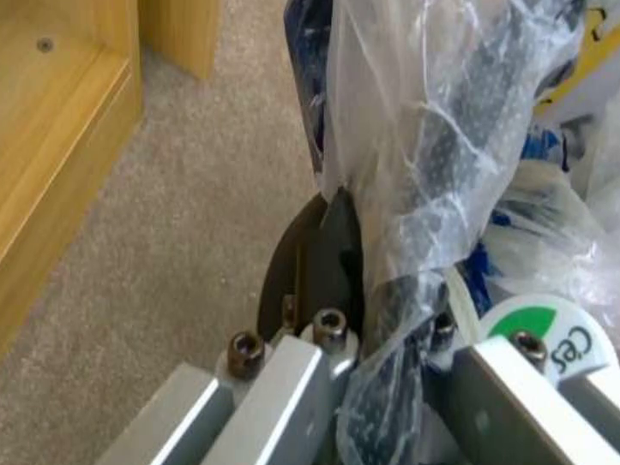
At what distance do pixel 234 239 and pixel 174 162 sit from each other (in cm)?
10.0

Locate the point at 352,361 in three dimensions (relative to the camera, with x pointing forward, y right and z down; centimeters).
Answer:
(10.6, 1.1, 2.5)

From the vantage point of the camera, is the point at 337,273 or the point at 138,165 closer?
the point at 337,273

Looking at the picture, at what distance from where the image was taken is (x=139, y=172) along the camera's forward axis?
47.4cm

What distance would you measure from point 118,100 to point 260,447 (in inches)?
16.16

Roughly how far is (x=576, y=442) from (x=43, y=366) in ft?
1.409

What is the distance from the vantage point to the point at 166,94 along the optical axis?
0.521 metres

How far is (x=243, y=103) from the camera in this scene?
554mm

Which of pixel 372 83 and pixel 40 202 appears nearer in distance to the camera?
pixel 372 83

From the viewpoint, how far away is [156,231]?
0.455m

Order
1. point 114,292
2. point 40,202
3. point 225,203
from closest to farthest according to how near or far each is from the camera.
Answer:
point 40,202 → point 114,292 → point 225,203

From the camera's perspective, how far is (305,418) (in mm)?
88

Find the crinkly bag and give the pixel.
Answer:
[455, 85]

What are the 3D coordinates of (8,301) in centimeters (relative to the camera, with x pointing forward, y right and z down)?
(35.0, -25.3, 4.4)

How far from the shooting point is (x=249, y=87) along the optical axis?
0.568 meters

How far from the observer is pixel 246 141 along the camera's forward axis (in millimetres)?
533

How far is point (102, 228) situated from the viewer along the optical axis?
0.440 m

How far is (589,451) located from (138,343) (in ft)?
1.338
